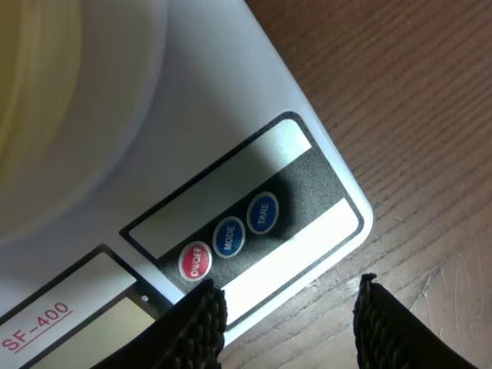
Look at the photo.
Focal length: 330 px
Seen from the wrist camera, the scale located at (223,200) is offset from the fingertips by 0.02 m left.
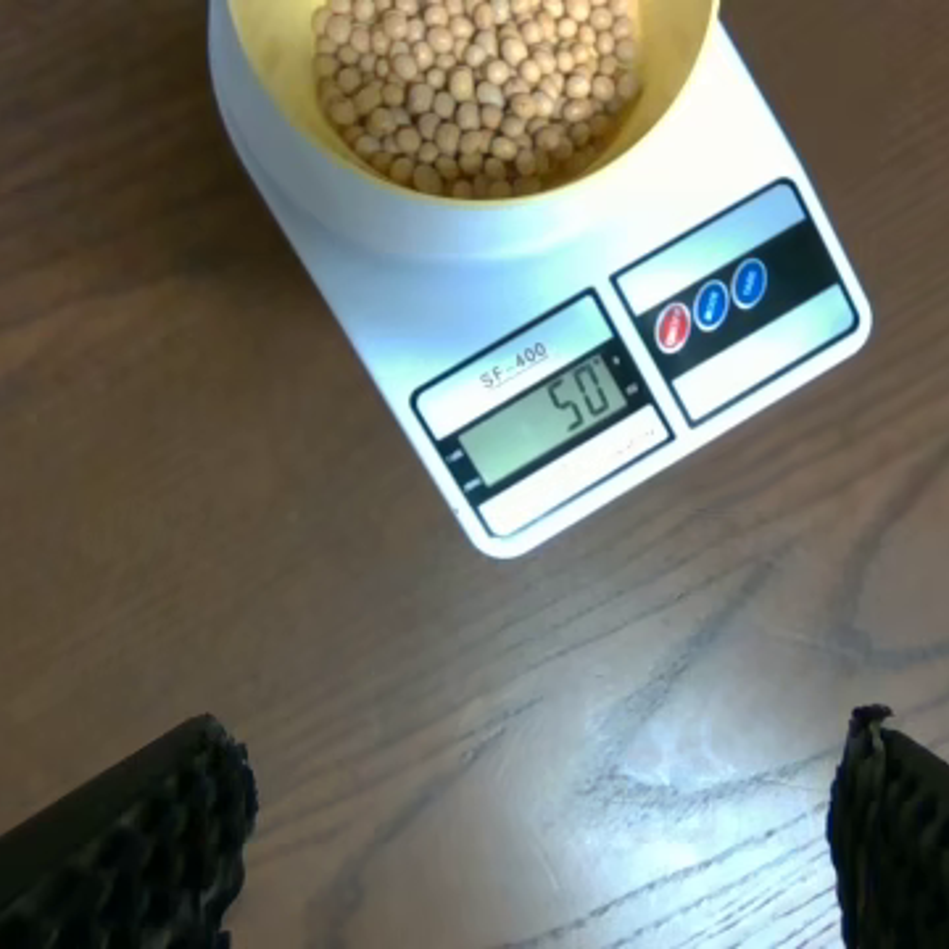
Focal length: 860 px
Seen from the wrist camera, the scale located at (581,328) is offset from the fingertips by 0.01 m right.
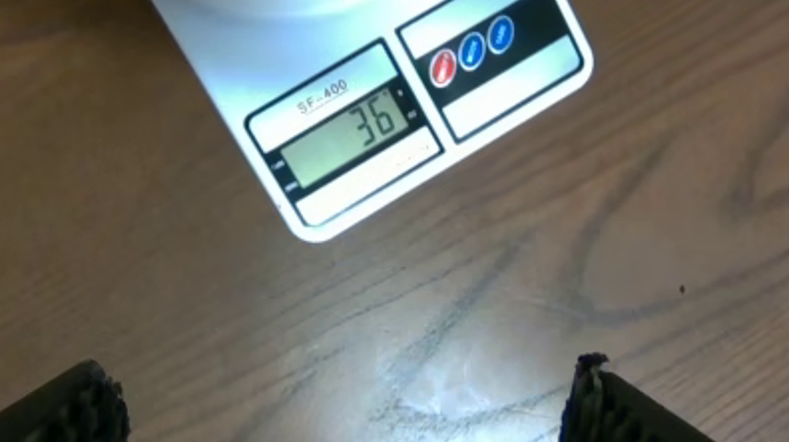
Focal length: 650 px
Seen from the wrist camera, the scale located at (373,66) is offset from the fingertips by 0.01 m right.
